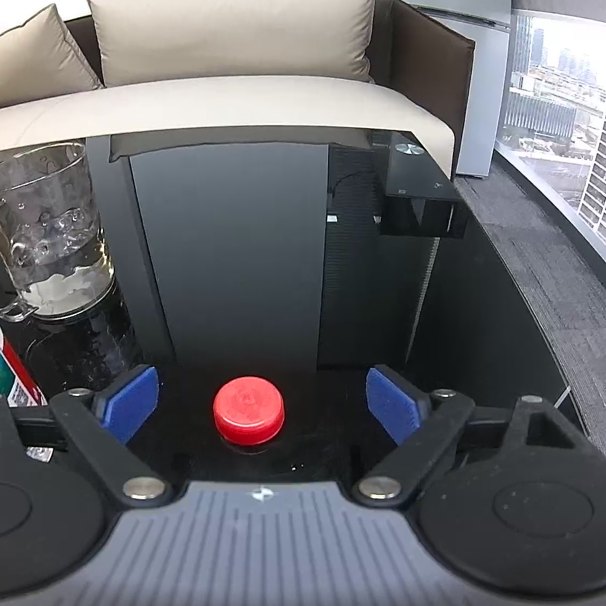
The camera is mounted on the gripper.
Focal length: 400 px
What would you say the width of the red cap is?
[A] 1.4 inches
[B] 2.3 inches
[A]
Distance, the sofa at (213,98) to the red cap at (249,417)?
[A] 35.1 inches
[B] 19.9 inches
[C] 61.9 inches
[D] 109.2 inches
[A]
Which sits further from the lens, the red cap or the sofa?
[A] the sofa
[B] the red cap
[A]
